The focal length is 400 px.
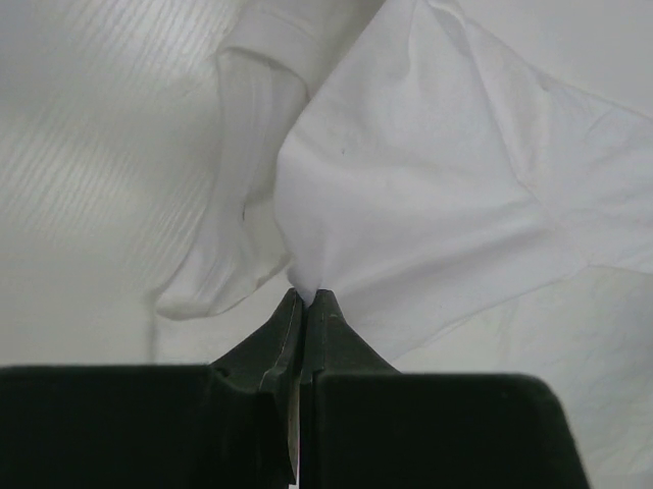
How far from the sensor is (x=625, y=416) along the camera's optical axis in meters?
0.39

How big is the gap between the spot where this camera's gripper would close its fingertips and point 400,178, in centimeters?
9.8

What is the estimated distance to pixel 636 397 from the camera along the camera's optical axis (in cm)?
38.6

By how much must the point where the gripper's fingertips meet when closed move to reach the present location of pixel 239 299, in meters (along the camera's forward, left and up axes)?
(0.089, 0.047, -0.011)

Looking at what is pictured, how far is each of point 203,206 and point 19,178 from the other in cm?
8.5

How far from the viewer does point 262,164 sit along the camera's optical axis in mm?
217

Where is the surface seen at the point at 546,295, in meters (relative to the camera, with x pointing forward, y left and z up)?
(0.307, -0.168, -0.036)

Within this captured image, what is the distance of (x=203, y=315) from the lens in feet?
0.77

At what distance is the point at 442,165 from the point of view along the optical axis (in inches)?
8.83

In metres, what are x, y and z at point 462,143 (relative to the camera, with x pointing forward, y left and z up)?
(0.226, -0.076, 0.060)

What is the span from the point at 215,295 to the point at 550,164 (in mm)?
226

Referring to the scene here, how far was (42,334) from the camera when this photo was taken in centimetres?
21.6

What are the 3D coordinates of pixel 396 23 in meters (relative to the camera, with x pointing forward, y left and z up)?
(0.197, -0.033, 0.112)

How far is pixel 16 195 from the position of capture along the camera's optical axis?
0.627ft

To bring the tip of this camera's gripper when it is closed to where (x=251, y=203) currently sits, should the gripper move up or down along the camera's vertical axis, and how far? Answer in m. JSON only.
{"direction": "up", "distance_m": 0.044}

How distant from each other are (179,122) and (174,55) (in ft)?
0.10

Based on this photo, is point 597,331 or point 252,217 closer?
point 252,217

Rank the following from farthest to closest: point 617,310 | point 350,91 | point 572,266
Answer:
point 617,310, point 572,266, point 350,91

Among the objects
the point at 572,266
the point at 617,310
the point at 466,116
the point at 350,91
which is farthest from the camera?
the point at 617,310

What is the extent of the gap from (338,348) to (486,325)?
0.24 meters

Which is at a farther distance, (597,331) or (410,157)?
(597,331)

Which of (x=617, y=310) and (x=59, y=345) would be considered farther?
(x=617, y=310)

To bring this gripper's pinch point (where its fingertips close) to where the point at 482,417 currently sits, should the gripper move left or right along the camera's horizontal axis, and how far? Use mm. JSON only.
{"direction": "right", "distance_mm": 19}

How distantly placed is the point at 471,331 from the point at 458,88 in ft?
0.57

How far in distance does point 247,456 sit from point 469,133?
21.9 cm

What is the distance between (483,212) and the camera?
0.24m

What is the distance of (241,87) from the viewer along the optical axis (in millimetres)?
202
